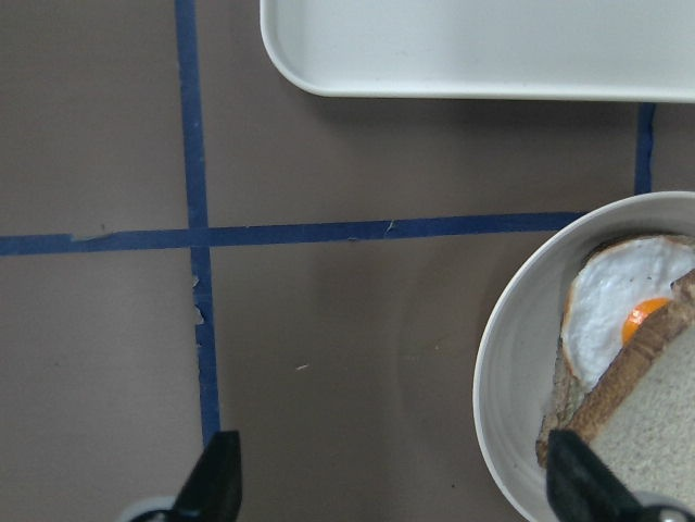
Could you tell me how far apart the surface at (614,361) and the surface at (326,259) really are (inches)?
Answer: Roughly 6.0 in
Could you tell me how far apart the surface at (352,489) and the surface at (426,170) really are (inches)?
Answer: Roughly 7.3 in
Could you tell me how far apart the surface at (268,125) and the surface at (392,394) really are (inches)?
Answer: Roughly 6.3 in
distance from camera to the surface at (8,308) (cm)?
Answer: Roughly 25.9 cm
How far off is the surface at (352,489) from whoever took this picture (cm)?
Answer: Roughly 28.8 cm
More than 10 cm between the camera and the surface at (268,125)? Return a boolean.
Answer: True
